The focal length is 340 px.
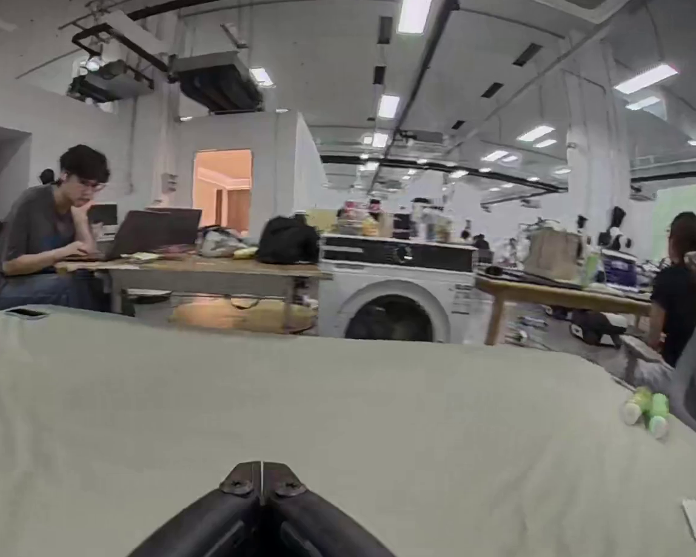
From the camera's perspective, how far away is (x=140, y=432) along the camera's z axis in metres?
0.368

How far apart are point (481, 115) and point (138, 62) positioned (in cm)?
747.2

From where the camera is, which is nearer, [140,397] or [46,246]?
[140,397]

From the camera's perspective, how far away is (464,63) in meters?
6.687

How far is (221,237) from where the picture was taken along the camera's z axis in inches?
51.53

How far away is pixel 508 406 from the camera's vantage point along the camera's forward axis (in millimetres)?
591

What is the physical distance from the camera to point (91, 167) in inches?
43.65

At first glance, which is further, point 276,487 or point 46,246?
point 46,246

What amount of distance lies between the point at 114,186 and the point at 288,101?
14.465 feet

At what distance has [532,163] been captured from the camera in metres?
7.755

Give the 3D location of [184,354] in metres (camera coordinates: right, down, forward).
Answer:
(-0.360, 0.167, 0.693)

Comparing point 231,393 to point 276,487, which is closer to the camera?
point 276,487

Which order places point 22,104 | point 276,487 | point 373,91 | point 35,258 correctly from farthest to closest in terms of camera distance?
1. point 373,91
2. point 22,104
3. point 35,258
4. point 276,487

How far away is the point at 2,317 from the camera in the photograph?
686 mm

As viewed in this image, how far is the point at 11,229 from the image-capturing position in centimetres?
91.6

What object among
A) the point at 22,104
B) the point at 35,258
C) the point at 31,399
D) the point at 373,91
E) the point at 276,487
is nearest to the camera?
the point at 276,487

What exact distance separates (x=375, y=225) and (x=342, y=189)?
6782 mm

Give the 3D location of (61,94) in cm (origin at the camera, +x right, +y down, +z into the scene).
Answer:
(-406.3, -302.6, 351.0)

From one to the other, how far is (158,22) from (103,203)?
351.3 cm

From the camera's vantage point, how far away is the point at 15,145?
10.004 ft

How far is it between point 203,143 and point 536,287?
6251 mm

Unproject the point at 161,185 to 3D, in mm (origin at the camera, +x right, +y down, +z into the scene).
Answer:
(-3246, -1759, 5444)

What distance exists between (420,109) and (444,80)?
3.200 ft
